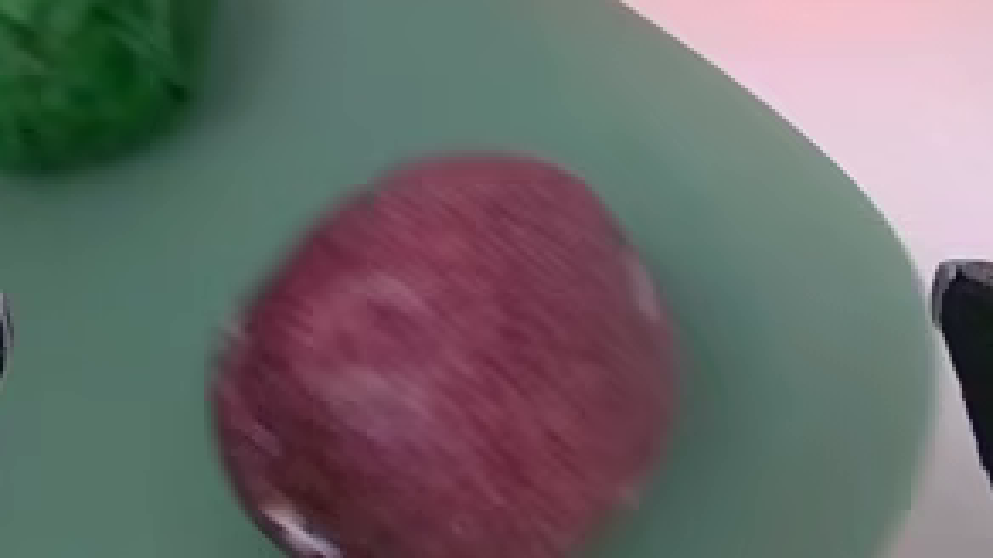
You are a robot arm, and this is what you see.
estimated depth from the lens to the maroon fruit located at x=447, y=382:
16 cm
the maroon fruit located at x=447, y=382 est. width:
6 cm
